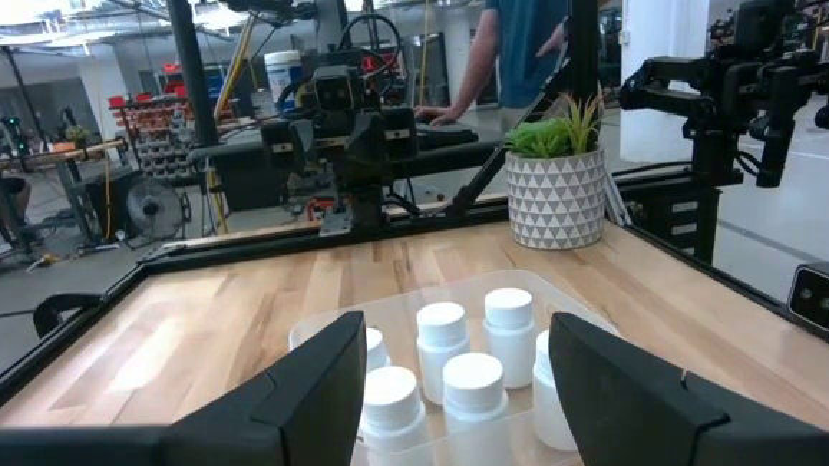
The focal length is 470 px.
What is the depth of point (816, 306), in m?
0.372
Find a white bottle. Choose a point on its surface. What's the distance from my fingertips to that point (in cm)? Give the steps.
Where the fingertips would meet: at (460, 332), depth ≈ 11.0 cm
White bottle: at (475, 390), depth ≈ 27.5 cm
Ahead = object depth - fingertip depth = 27.5 - 11.0 = 16.5 cm
Right of the fingertips ≈ 2.4 cm
Down from the fingertips ≈ 6.4 cm
Straight-line distance = √(ahead² + right² + down²) = √(16.5² + 2.4² + 6.4²) = 17.9 cm
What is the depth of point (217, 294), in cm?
62.1
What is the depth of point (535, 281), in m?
0.435
